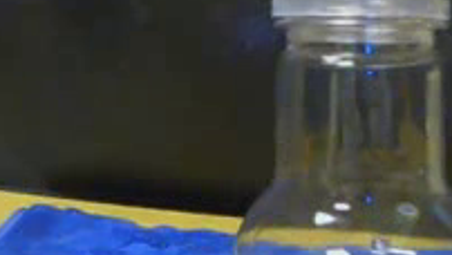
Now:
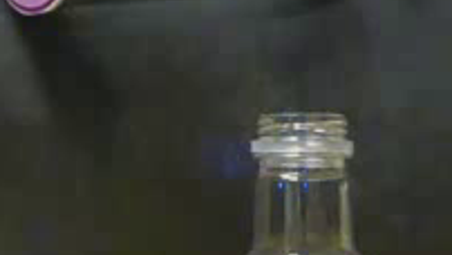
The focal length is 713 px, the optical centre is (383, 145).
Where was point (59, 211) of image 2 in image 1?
[54, 102]
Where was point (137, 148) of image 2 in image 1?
[142, 25]
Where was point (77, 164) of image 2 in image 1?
[73, 46]
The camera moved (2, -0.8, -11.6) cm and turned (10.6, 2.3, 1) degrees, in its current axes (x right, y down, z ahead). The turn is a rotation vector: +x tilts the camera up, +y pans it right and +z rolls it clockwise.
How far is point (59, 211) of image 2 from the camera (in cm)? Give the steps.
In image 1: (54, 102)
Lens distortion: too large to triangulate
Estimated depth ≈ 72.3 cm
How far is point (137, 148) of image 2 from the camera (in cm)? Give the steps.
In image 1: (142, 25)
Lens distortion: too large to triangulate
Estimated depth ≈ 69.1 cm
